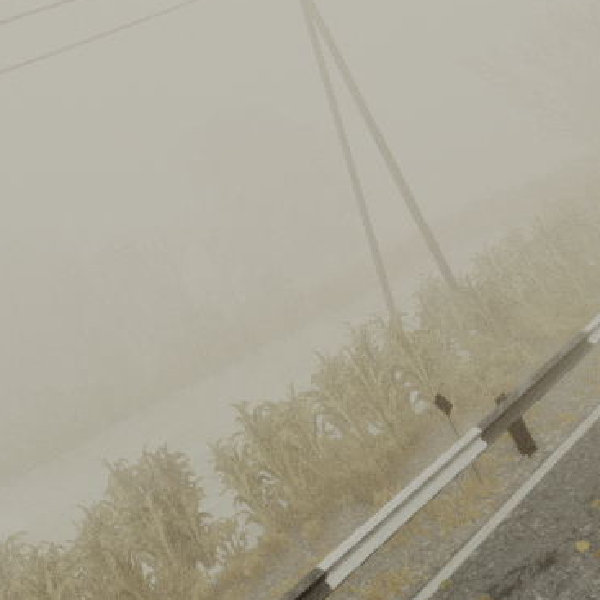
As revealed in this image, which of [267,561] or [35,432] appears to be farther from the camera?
[35,432]

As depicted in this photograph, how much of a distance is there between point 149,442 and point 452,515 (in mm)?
17737

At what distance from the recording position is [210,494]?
12.6 m

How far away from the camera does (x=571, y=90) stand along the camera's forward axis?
102ft

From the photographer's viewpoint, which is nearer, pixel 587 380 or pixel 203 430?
pixel 587 380

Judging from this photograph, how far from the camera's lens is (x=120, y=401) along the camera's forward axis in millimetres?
30910

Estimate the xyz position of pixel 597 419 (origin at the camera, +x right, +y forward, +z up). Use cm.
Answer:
(377, 668, -151)

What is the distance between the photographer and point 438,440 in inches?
338

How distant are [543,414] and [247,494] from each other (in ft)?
16.1

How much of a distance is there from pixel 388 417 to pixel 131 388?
2399 centimetres

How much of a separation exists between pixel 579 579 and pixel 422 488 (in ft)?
5.73

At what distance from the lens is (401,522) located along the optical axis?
562 cm

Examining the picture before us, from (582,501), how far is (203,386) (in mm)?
24202

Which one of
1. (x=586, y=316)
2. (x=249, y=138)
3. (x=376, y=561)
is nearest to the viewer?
(x=376, y=561)

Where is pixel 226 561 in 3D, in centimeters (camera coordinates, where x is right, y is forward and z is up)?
(-116, 828, -410)

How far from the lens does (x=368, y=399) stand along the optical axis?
8.92 m

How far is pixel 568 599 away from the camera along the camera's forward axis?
435cm

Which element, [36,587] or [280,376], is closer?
[36,587]

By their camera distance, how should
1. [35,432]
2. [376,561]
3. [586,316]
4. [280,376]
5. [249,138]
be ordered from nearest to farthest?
[376,561] < [586,316] < [280,376] < [35,432] < [249,138]

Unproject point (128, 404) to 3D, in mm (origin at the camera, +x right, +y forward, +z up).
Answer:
(-9912, 30180, -6013)
